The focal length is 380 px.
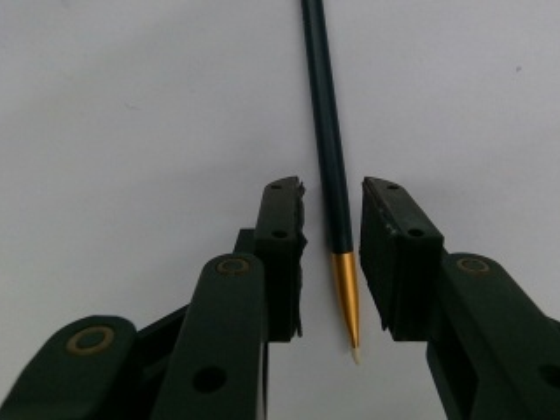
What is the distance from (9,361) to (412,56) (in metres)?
0.176

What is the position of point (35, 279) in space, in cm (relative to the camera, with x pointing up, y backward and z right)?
(-2.4, -13.6, -8.4)

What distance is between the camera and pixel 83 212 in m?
0.130

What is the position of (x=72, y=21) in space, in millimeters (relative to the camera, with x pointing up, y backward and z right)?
(56, -116, -61)

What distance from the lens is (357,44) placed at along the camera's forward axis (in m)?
0.114

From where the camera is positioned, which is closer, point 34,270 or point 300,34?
point 300,34

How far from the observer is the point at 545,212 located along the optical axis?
125mm

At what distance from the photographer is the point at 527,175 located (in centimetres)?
12.2

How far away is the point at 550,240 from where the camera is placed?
128 mm

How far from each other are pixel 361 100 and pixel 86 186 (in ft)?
0.305

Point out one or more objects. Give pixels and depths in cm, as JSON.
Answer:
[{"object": "pencil", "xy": [326, 112], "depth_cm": 11.6}]

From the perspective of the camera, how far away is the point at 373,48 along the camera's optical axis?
11.4 cm

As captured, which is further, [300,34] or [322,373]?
[322,373]

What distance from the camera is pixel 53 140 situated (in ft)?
0.408

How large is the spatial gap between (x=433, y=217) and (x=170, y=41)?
0.332 ft

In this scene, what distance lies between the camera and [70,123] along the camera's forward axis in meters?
0.123

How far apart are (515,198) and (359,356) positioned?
3.11 inches
